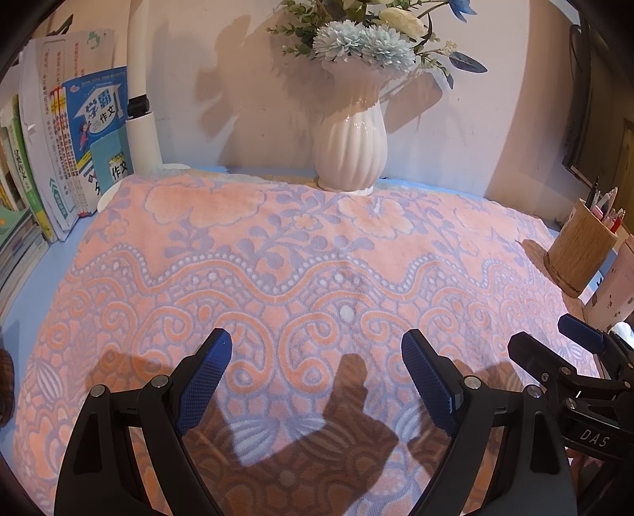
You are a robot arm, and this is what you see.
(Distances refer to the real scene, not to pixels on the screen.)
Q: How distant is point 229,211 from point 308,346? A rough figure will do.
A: 162 millimeters
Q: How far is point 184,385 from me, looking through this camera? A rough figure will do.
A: 67 millimeters
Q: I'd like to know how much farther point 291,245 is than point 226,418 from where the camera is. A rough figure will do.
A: 104 millimeters
